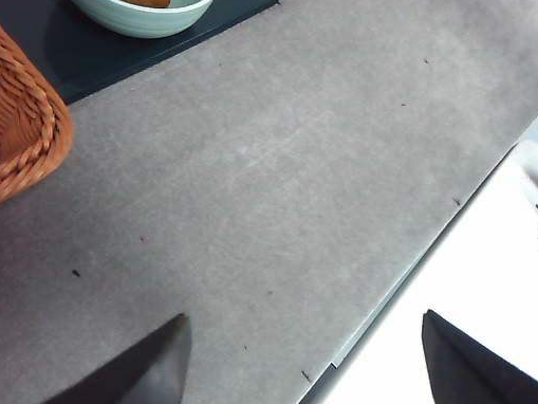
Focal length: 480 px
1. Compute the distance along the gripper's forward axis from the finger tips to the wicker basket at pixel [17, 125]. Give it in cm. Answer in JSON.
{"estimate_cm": 15.8}
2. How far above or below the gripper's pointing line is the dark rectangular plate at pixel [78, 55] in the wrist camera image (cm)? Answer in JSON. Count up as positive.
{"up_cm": 5.4}
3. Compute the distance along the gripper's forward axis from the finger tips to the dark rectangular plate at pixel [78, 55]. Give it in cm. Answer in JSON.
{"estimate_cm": 25.0}
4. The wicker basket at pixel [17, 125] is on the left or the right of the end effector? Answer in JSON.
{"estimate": "left"}
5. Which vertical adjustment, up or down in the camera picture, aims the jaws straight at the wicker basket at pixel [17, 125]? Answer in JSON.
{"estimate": "up"}
